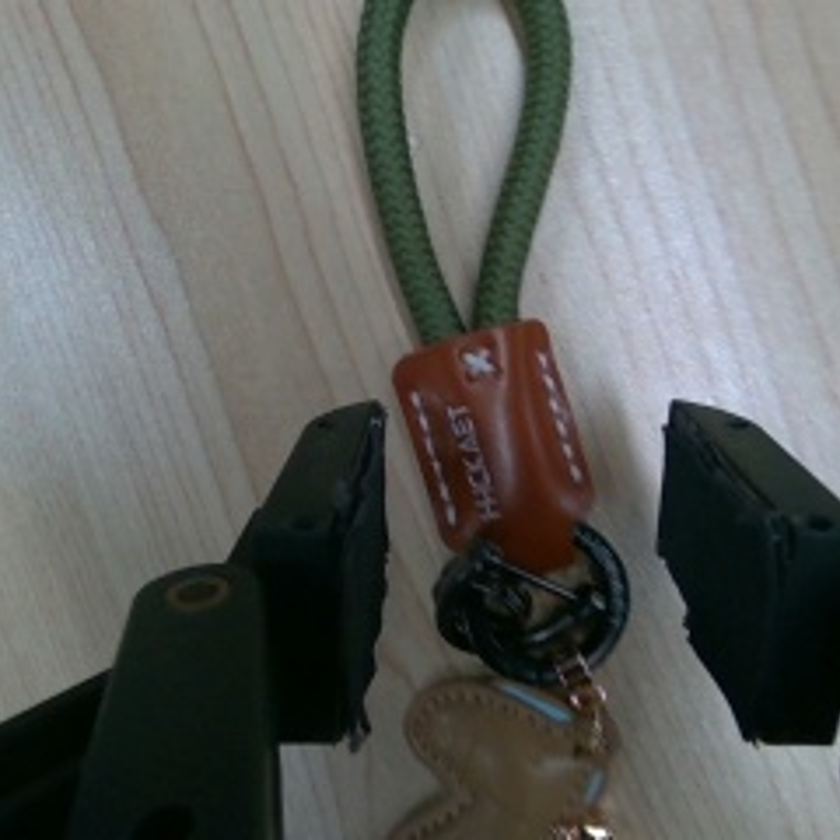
Question: I'm curious, is the orange leather tag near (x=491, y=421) narrower than 1 cm? True or false?
Answer: false

Question: Vertical direction only, in the image: which way is the tan bear-shaped charm from the orange leather tag, up or down?
Answer: down

